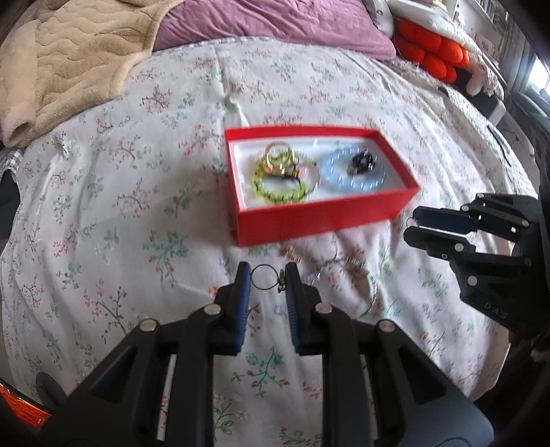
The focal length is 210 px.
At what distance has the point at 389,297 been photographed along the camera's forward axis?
16.9 centimetres

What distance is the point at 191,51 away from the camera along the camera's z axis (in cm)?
32.2

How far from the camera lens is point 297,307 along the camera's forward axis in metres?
0.078

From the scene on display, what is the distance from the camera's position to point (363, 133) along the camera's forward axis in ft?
0.706

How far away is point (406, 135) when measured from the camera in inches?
11.80

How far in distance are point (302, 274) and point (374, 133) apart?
184 millimetres

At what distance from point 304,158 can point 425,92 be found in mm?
515

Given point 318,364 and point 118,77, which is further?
point 118,77

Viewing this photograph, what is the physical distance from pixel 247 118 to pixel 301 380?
302 mm

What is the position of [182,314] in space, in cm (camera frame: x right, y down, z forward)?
(-6.7, 7.8, 14.7)

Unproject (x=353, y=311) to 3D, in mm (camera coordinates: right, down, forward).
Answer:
(78, 84, 163)

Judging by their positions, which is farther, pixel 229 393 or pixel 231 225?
pixel 231 225

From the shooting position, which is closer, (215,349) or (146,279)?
(215,349)

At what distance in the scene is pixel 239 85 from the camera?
291 millimetres

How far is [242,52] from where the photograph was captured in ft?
1.064

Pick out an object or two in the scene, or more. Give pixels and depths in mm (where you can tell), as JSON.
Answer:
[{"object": "floral sheet", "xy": [120, 193], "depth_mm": 198}, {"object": "thin ring", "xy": [263, 277]}]

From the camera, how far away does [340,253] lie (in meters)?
0.189

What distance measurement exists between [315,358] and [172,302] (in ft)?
0.409
